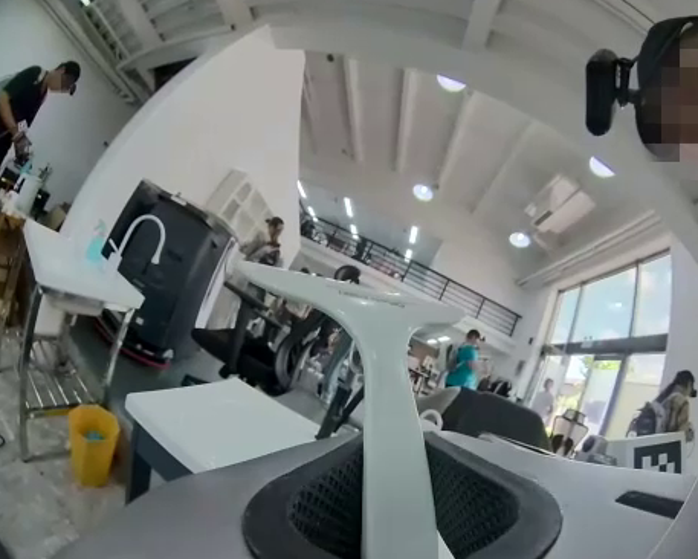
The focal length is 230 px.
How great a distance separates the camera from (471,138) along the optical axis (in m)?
4.553

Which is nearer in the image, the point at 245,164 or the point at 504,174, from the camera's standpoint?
the point at 245,164

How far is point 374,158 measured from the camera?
684.5cm

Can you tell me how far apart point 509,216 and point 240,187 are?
6.097 metres

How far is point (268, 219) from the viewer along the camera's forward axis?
11.887ft

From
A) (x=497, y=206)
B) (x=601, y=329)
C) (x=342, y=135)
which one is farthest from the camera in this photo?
(x=342, y=135)

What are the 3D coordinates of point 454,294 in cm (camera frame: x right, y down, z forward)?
(286.9, 34.4, 588.4)

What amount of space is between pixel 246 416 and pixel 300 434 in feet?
0.502

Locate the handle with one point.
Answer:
[396,451]

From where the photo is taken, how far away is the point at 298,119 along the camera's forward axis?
330.4 centimetres

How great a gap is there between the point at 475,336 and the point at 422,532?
3266 millimetres

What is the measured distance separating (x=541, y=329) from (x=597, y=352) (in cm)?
179.2

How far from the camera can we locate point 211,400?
1.706 feet

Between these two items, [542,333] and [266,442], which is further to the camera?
[542,333]

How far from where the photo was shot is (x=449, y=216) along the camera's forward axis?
20.653ft

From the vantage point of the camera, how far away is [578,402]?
243.5 centimetres

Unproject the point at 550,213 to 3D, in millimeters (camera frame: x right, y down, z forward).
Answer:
(3852, -1491, 3503)

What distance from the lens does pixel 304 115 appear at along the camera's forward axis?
5807mm
